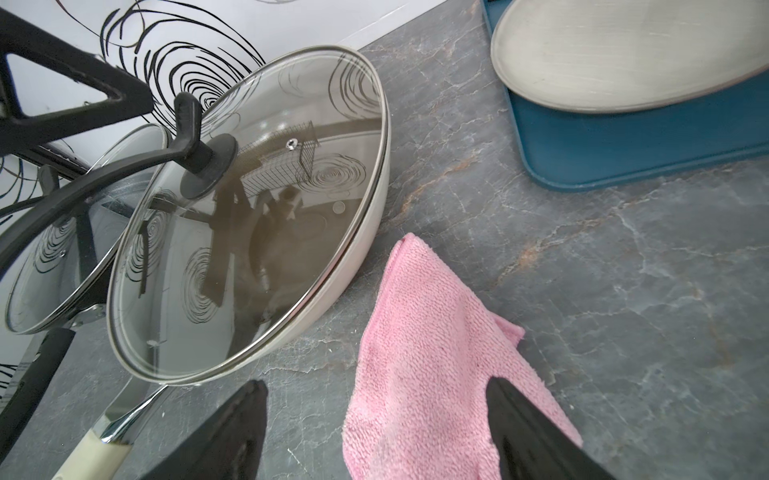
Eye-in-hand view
Input: Is it left or right that the handle seen at [94, 461] needs to move in order to be horizontally centred in the image? Return JSON.
Output: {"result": "right"}
Input: What camera-frame translation would place the cloth seen at [436, 344] exactly where the handle seen at [94, 461] is (left/right, up/down, forward/back)? I need it in mm. Use signs: + is right and down and forward. Return JSON.
Output: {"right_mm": -222, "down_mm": 74, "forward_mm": 6}
